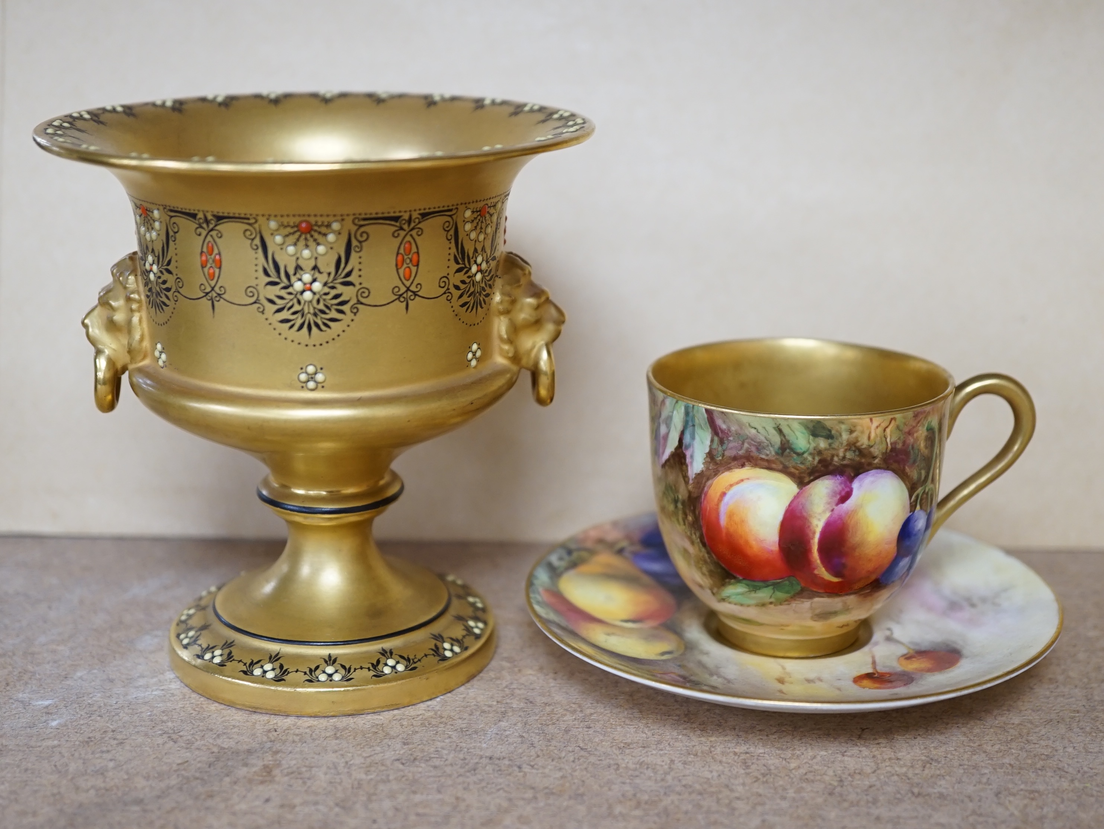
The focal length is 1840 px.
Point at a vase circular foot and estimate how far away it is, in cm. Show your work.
Location: (332, 663)
Edges: (173, 670), (493, 650)
Apparent size = √((493 - 173)² + (670 - 650)²) = 321 px
Physical size ≈ 6.7 cm
Depth = focal length · physical size / apparent size = 1840 · 6.7 / 321 = 38.4 cm
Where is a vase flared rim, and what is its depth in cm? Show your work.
Location: (307, 131)
Edges: (33, 136), (589, 127)
Apparent size = √((589 - 33)² + (136 - 127)²) = 556 px
Physical size ≈ 12.2 cm
Depth = focal length · physical size / apparent size = 1840 · 12.2 / 556 = 40.4 cm
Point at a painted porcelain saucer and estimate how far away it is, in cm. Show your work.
Location: (876, 673)
Edges: (531, 612), (1056, 638)
Apparent size = √((1056 - 531)² + (638 - 612)²) = 526 px
Physical size ≈ 11.0 cm
Depth = focal length · physical size / apparent size = 1840 · 11.0 / 526 = 38.5 cm
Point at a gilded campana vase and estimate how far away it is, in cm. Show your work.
Location: (321, 353)
Edges: (308, 97), (339, 711)
Apparent size = √((339 - 308)² + (711 - 97)²) = 615 px
Physical size ≈ 12.4 cm
Depth = focal length · physical size / apparent size = 1840 · 12.4 / 615 = 37.1 cm
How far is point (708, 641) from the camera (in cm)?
38.7
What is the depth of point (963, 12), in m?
0.439
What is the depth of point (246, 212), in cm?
35.1
